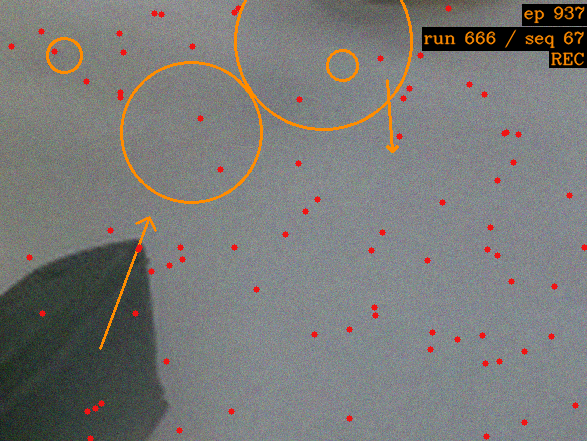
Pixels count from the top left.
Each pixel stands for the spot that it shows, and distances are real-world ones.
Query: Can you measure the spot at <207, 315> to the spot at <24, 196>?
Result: 72mm.
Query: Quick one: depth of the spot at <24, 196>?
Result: 222mm.
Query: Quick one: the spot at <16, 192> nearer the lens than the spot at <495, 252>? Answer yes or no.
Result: No.
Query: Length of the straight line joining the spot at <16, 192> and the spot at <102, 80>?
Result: 48mm.
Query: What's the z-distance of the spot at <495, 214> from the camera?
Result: 178mm.
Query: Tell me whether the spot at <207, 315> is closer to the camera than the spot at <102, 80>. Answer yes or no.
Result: Yes.
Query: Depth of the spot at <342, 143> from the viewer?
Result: 209mm.
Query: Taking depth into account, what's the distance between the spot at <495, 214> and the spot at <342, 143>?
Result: 48mm.
